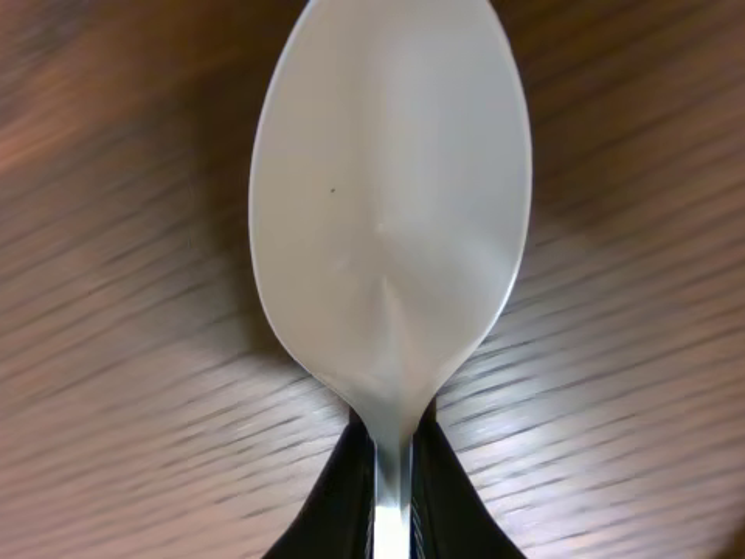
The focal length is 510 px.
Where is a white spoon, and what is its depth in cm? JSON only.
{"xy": [391, 191], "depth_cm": 7.3}
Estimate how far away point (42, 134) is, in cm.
7.5
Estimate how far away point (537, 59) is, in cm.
6.7
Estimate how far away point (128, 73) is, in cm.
7.0
